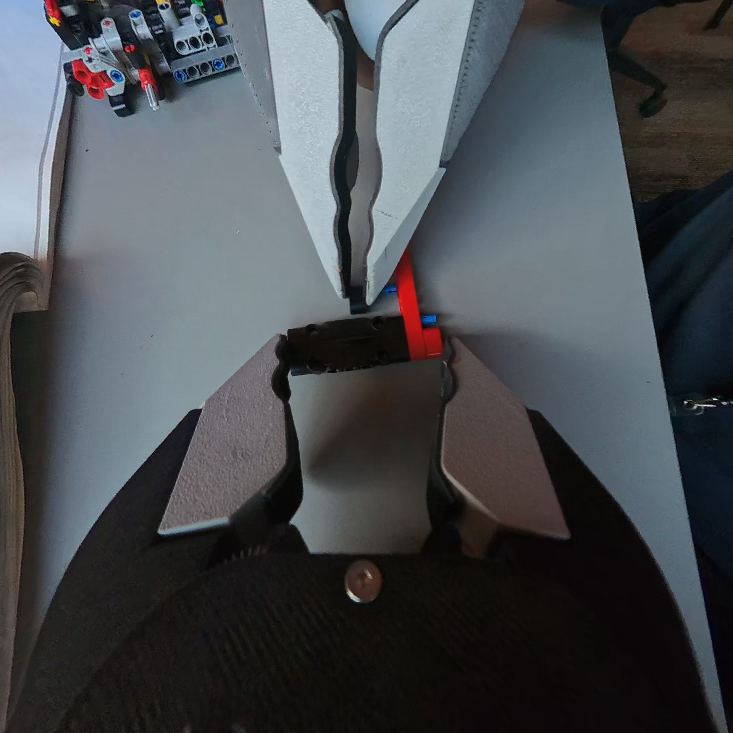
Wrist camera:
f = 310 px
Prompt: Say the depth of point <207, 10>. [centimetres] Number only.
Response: 18

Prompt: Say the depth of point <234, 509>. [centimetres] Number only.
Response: 6

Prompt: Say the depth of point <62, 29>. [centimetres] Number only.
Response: 17

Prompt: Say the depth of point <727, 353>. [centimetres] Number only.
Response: 15

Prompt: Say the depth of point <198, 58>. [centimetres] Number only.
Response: 18

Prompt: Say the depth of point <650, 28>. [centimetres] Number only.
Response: 110

